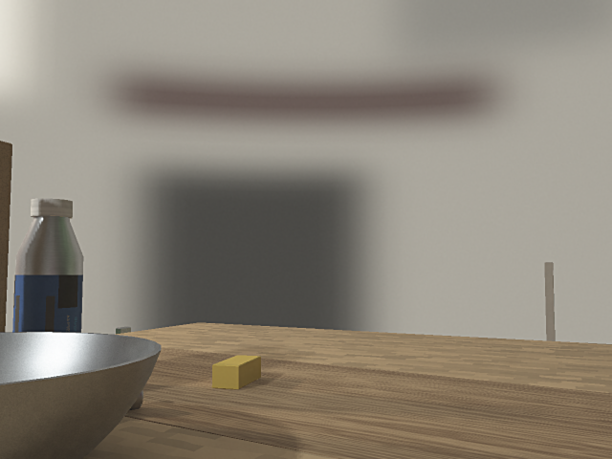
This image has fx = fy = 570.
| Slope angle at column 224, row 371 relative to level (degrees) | 90 |
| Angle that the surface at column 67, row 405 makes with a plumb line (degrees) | 25 |
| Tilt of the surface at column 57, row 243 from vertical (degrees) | 22 |
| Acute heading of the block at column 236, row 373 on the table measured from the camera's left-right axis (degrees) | 75 |
